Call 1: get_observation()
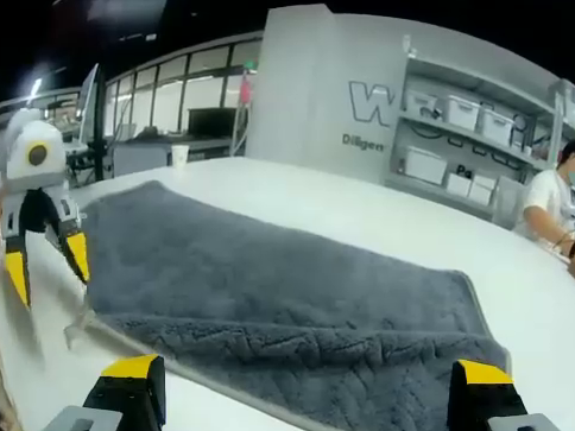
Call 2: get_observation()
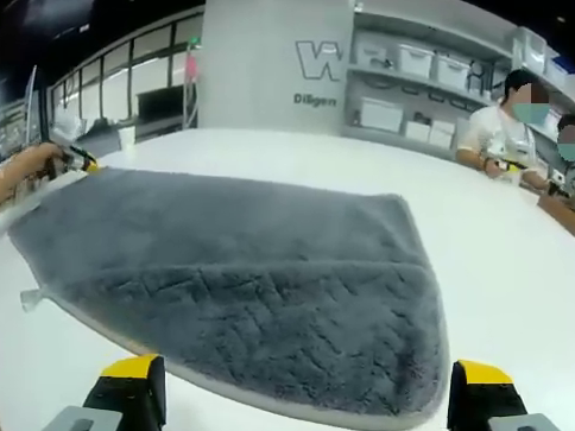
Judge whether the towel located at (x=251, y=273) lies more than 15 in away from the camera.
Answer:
No
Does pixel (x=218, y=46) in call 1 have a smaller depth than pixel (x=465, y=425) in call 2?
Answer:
No
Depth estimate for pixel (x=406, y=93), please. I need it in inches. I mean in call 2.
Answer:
86.0 in
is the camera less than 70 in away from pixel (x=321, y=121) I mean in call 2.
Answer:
No
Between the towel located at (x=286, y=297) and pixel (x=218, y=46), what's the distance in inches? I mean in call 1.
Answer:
184.6 in
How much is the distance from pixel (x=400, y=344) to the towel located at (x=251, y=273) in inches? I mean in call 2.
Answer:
4.8 in
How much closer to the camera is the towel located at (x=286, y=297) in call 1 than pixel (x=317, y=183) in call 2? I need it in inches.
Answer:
7.3 in
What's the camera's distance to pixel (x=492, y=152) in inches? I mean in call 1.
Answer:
76.1 in
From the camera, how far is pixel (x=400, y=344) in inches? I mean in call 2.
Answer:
5.4 in
